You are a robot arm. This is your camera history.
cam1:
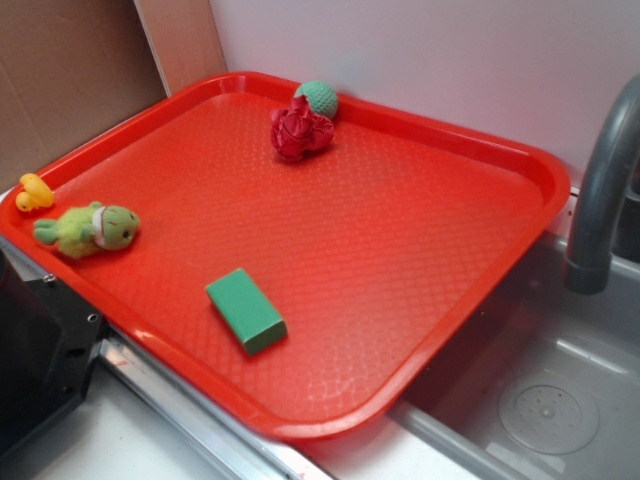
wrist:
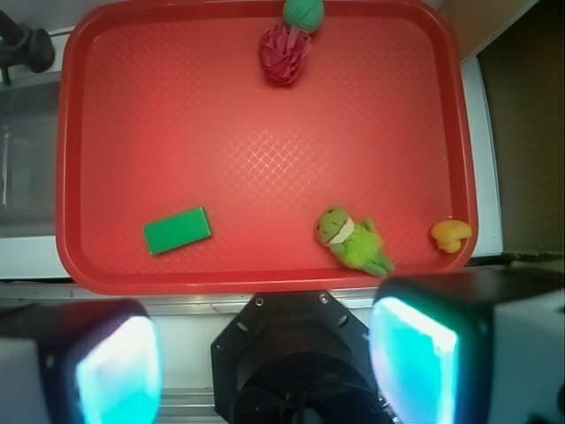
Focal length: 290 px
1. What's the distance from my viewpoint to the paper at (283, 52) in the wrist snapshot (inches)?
~10.5 inches
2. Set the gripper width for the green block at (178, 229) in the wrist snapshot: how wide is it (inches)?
~1.2 inches
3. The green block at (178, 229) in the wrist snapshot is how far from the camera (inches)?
~10.9 inches
